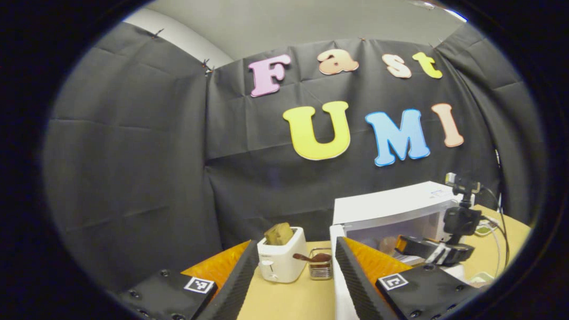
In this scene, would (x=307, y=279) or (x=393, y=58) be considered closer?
(x=307, y=279)

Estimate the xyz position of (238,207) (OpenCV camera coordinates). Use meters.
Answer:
(-0.248, 0.281, 0.837)

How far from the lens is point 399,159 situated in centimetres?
72.7

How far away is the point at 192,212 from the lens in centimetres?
70.1

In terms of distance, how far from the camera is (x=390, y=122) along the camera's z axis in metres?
0.756

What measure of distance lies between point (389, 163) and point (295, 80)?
765 mm

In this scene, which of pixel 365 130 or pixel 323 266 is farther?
pixel 365 130

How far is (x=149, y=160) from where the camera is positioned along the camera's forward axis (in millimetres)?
580

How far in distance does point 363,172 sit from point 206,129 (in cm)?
89.6

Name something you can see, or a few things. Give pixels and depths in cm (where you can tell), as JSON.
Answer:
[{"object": "small glass jar", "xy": [319, 266]}, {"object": "white toaster", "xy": [282, 260], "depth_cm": 42.6}, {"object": "open door", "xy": [344, 290]}]

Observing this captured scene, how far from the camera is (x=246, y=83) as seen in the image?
982 millimetres

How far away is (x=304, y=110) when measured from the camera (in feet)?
2.857

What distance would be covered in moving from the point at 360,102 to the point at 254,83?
658 mm

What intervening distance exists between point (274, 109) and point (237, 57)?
2325mm

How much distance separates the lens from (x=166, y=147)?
0.672 metres

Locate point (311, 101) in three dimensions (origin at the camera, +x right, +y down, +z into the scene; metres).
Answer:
(0.149, -0.370, 0.880)

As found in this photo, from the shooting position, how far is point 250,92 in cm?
96.8

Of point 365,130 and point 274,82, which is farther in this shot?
point 274,82
